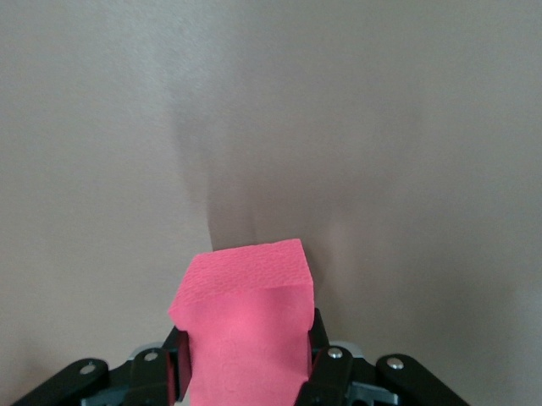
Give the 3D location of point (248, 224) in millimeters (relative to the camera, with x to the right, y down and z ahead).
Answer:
(-15, 13, 205)

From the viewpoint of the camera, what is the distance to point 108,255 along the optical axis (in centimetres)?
20.6

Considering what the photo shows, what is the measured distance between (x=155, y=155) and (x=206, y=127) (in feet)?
0.115

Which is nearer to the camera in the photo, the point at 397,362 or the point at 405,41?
the point at 397,362

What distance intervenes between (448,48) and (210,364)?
0.207 metres

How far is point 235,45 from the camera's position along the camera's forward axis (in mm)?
185

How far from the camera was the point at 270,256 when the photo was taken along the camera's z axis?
158 mm

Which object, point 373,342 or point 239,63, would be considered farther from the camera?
point 373,342

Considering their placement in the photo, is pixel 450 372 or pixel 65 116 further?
pixel 450 372

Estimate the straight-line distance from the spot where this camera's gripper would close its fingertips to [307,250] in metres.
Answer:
0.063

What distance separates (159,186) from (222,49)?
8.8 centimetres

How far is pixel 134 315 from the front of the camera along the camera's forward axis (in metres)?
0.214

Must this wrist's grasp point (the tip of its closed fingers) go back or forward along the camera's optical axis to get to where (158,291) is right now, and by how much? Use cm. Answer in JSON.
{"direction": "forward", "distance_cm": 4.7}

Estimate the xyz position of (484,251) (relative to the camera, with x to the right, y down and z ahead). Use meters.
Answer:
(0.137, 0.031, 0.211)

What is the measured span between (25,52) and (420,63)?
0.226 metres

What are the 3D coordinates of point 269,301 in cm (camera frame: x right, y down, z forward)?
(-0.1, 3.7, 12.4)

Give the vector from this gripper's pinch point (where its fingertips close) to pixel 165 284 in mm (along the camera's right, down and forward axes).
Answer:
(-58, -8, 47)

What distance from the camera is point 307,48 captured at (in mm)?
186

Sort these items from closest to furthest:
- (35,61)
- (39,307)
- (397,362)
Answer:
(397,362), (35,61), (39,307)

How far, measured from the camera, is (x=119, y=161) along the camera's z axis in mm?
196

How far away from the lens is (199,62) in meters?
0.187

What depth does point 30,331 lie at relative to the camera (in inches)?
8.43

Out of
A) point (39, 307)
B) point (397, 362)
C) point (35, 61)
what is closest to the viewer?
point (397, 362)

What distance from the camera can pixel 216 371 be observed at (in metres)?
0.128

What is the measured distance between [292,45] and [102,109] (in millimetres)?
117

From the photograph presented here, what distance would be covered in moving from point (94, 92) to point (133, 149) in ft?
0.126

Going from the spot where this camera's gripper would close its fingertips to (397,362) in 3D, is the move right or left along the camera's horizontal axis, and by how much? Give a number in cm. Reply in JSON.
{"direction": "right", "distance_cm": 5.1}
